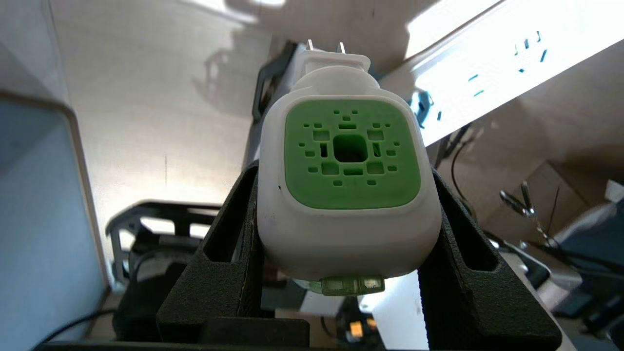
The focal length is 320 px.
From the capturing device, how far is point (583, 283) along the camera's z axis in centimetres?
45.3

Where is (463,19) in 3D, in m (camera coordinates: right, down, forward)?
(0.089, -0.095, 0.188)

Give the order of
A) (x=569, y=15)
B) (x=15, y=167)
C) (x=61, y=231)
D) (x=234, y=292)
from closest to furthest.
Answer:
(x=234, y=292), (x=569, y=15), (x=15, y=167), (x=61, y=231)

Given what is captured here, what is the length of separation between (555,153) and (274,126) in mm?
1431

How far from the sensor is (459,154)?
116.9 centimetres

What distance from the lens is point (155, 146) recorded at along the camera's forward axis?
107.5cm

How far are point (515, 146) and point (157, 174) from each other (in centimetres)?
131.3

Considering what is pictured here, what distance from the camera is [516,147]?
45.76 inches

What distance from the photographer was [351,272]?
0.298 feet

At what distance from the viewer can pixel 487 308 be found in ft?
0.251

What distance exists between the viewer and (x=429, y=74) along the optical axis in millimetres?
199

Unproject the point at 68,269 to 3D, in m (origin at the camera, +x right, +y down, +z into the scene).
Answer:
(-0.909, 0.336, 1.166)

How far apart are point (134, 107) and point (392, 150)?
1.070 metres

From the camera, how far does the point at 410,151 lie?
0.093 m

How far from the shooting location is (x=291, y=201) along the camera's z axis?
8.6 cm

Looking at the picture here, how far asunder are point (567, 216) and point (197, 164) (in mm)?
1273

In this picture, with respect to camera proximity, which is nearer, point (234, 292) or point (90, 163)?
point (234, 292)

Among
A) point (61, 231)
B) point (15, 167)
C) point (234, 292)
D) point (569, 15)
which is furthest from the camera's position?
point (61, 231)

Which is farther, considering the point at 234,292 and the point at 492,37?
the point at 492,37

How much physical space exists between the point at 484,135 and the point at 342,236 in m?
1.205

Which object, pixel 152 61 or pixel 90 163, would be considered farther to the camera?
pixel 90 163

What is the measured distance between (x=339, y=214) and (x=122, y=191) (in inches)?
52.79

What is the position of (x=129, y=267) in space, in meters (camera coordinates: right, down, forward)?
(-0.186, 0.090, 0.319)
